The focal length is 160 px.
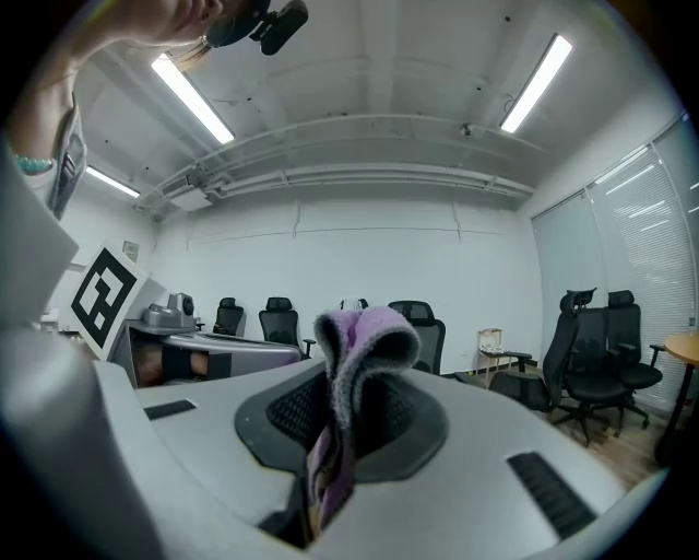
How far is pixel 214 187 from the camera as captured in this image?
2.050 metres

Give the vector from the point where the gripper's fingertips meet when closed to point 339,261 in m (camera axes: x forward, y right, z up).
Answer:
(2.150, -0.138, 0.259)

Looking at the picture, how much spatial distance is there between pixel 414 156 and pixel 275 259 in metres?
2.624

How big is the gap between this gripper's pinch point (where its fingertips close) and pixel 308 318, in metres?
2.212

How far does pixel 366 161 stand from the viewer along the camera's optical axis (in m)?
1.844

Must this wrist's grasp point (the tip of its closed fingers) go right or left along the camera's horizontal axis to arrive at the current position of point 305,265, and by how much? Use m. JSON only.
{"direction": "left", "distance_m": 0.621}

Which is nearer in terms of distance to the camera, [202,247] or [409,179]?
[409,179]

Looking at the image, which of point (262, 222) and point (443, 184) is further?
point (262, 222)

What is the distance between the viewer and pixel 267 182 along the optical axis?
6.799 ft

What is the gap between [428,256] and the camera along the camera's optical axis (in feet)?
7.053

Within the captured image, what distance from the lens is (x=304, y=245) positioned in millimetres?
2341

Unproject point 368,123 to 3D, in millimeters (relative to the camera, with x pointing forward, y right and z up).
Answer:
(1860, 269, 2198)

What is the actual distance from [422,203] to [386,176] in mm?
735

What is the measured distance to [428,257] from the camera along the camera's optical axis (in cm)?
214.8

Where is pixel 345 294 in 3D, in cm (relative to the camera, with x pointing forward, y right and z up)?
(218.3, -5.4, -23.5)

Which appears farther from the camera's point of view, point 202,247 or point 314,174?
point 202,247

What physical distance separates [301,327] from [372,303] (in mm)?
1020

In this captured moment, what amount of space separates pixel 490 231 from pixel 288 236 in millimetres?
3141

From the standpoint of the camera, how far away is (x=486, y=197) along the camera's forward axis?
2177 millimetres

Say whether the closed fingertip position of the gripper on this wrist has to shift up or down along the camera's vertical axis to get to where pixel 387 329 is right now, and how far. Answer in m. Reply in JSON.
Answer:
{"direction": "up", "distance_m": 0.029}

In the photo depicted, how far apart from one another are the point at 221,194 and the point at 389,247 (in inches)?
111.29

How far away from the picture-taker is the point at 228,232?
2514mm

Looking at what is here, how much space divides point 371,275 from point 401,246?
57.2 centimetres

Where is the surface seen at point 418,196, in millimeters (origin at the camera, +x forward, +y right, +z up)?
(2299, 1061, 1239)

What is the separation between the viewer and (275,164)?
223.6 cm
